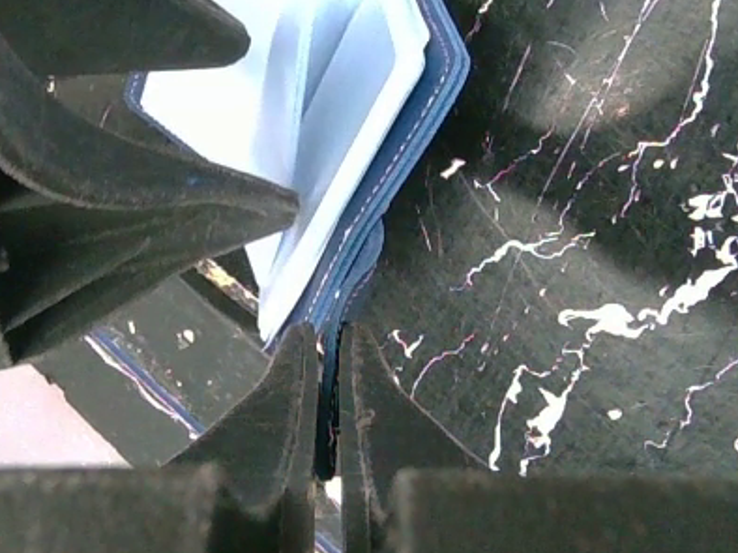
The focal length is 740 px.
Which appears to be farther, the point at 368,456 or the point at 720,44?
the point at 720,44

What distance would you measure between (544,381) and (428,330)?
40 mm

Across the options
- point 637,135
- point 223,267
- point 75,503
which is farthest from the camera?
point 223,267

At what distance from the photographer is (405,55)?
0.500 feet

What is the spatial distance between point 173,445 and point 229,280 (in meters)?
0.101

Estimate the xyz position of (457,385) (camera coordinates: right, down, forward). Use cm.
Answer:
(2.9, 3.6, 24.7)

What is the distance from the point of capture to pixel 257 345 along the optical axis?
295mm

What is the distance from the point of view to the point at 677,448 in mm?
215

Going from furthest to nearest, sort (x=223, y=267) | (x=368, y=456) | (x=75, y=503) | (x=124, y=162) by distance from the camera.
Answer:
1. (x=223, y=267)
2. (x=124, y=162)
3. (x=368, y=456)
4. (x=75, y=503)

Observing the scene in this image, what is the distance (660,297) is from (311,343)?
114 millimetres

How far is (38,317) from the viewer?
158 mm

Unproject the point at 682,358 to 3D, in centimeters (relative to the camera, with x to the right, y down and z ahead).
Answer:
(8.6, 2.2, 20.5)

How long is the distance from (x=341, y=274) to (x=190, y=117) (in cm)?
11.5

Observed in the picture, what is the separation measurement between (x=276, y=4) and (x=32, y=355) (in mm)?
124

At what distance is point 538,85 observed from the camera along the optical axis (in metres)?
0.198

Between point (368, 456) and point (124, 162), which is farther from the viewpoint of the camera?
point (124, 162)

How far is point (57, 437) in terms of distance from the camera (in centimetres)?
39.8

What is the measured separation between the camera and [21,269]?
5.72 inches

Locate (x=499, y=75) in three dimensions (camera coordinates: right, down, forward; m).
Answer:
(0.036, -0.056, 0.203)

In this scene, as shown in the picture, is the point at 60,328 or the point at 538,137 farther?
the point at 538,137

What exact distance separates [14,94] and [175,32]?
0.104m

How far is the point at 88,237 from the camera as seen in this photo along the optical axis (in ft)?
0.495

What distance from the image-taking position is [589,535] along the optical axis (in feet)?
0.107
